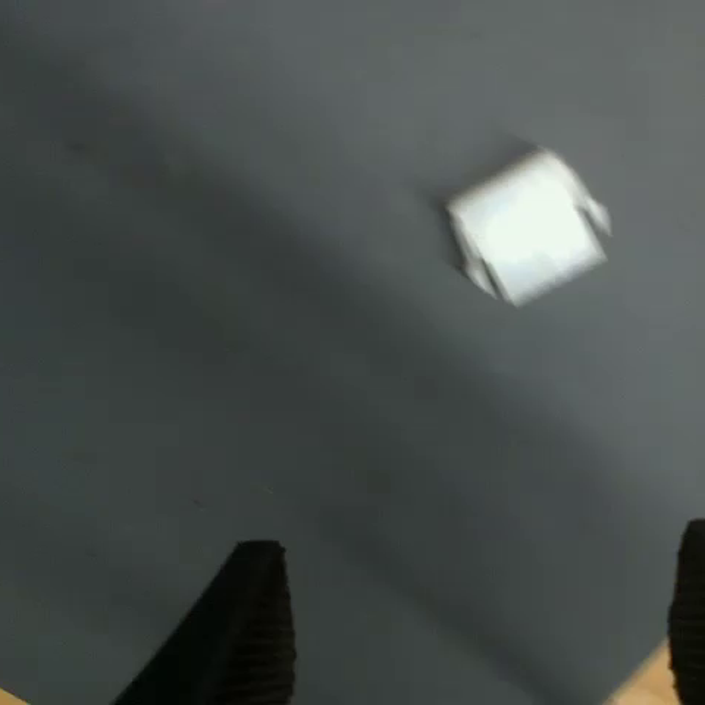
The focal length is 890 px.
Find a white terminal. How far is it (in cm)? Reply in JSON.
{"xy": [528, 226], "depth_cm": 19.2}
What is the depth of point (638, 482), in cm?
22.4
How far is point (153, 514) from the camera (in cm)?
22.3
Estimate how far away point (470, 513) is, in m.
0.225
